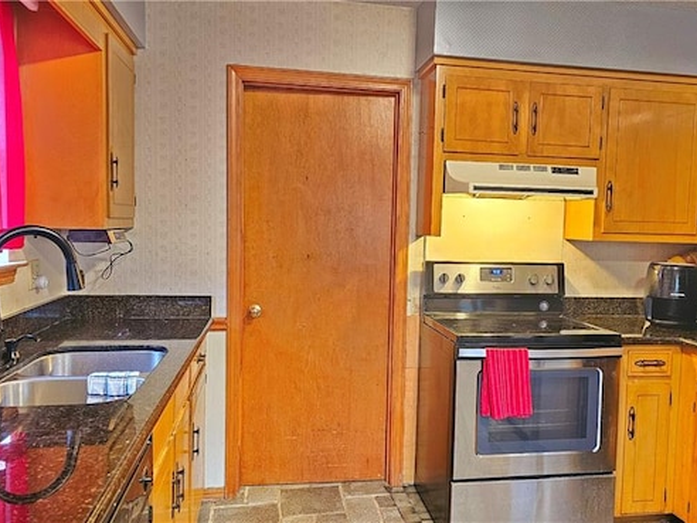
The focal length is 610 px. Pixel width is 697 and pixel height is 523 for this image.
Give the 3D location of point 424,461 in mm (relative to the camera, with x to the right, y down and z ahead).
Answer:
(382, 1003, 3041)

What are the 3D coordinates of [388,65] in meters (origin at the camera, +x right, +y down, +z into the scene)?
(0.20, -0.98, 3.06)

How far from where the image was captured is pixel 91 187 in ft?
7.68

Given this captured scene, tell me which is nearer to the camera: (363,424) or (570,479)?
(570,479)

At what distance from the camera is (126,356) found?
2220mm

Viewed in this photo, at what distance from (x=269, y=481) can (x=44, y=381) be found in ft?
5.27

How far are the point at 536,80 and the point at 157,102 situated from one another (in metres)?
1.79

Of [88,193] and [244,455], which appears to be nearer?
[88,193]

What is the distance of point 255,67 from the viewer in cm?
295

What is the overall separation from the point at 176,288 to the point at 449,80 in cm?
163

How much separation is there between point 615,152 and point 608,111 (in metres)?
0.20

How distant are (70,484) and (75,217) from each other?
146 cm

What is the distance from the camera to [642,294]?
332 centimetres

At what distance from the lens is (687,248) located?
130 inches

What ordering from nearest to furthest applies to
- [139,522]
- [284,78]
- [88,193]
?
[139,522]
[88,193]
[284,78]

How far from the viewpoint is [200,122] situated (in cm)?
294

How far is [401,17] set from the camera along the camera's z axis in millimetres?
3028

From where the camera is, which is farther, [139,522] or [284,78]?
[284,78]

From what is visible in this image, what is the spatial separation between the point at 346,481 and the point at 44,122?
7.30 ft

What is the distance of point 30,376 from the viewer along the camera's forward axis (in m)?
1.97

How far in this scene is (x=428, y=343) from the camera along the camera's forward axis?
3.02 m

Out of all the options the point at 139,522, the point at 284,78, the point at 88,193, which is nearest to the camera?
the point at 139,522

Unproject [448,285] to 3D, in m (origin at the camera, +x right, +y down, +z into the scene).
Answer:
(0.52, 0.12, 3.13)
